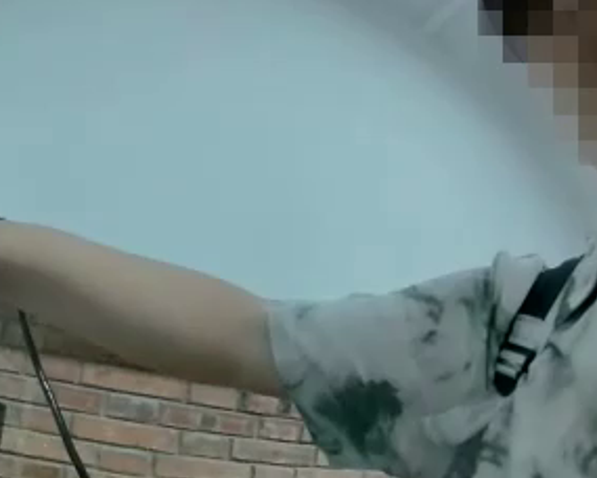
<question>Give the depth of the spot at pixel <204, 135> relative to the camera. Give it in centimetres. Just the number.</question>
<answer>68.2</answer>
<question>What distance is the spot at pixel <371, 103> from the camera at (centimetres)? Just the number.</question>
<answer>110.7</answer>
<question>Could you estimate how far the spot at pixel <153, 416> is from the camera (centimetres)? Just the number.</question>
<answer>54.2</answer>
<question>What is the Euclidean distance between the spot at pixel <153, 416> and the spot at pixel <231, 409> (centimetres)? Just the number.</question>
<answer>18.5</answer>
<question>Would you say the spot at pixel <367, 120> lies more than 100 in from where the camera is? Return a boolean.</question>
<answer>False</answer>
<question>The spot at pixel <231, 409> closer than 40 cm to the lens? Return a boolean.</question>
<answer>False</answer>
